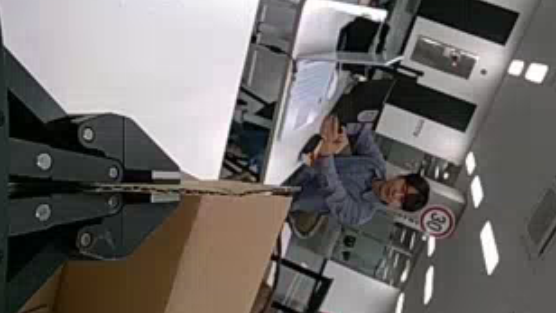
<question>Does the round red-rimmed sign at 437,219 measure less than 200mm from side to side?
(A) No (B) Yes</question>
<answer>A</answer>
